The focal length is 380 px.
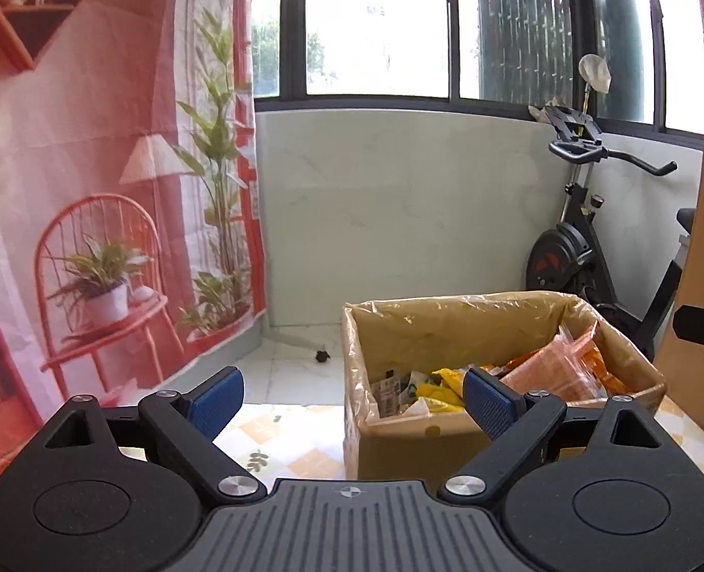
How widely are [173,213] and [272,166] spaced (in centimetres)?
62.2

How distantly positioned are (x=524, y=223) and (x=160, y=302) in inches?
61.78

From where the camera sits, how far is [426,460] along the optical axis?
0.853 feet

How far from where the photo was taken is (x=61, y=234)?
0.69m

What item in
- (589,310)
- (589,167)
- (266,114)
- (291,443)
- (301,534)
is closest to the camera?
(301,534)

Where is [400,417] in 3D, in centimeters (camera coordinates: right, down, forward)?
(3.3, 9.1, 25.4)

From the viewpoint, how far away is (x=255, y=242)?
1398mm

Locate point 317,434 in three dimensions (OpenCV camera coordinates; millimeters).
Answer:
(-50, 213, 525)

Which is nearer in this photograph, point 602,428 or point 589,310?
point 602,428

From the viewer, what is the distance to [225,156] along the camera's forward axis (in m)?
1.18

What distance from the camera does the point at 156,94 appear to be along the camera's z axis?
33.81 inches

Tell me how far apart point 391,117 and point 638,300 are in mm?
1256

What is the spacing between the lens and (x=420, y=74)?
155.8cm

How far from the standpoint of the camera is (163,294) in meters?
1.03

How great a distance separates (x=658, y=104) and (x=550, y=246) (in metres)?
0.83

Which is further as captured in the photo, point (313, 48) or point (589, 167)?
point (313, 48)

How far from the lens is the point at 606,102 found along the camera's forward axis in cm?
144.3

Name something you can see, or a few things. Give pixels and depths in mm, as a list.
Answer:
- box (410, 441): 251 mm
